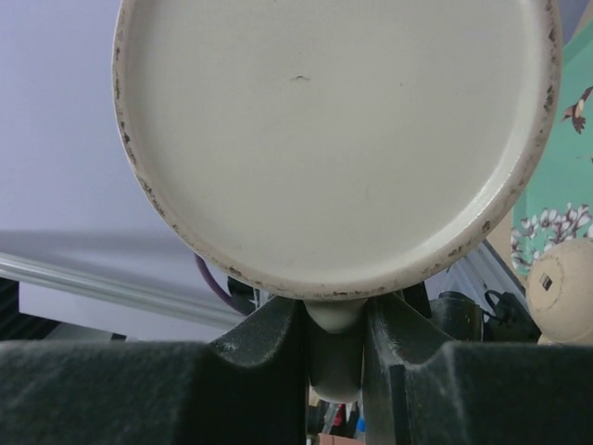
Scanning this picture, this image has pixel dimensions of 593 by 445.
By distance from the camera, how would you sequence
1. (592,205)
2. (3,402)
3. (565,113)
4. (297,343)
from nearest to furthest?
(3,402), (297,343), (592,205), (565,113)

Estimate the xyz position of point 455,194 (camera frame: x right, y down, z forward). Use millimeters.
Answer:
(35, -6, 86)

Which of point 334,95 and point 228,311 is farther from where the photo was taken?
point 228,311

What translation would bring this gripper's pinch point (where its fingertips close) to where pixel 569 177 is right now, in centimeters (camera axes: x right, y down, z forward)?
(31.5, -7.2, 30.3)

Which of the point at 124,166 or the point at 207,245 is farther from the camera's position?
the point at 124,166

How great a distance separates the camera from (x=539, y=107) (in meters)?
0.079

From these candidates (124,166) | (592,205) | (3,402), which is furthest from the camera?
(124,166)

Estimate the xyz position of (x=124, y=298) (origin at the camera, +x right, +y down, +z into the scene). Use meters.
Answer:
(-0.313, 0.141, 0.774)

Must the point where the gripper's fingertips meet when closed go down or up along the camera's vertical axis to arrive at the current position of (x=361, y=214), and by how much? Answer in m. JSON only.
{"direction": "up", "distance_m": 0.019}

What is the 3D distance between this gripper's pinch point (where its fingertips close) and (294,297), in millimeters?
56

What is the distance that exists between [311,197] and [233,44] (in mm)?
39

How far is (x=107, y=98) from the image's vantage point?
0.666 meters

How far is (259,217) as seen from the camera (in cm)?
9.5

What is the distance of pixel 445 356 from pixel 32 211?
87.3cm

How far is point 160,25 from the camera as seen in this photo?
98mm

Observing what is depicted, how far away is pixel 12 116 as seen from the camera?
69.7 centimetres

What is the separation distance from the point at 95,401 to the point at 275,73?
3.01 inches

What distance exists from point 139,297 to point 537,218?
67.7cm

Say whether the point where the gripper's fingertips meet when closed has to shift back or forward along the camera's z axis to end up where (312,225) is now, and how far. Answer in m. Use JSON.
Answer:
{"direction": "back", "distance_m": 0.056}

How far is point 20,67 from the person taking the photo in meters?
0.664

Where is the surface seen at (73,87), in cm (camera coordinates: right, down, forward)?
(-34.4, -20.9, 66.6)

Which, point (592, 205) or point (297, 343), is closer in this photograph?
point (297, 343)

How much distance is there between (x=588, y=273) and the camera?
11.49 inches

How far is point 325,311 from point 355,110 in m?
0.049

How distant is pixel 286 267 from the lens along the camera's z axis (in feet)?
0.308

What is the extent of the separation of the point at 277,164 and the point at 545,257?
1.096 feet

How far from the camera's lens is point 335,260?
9.2 cm
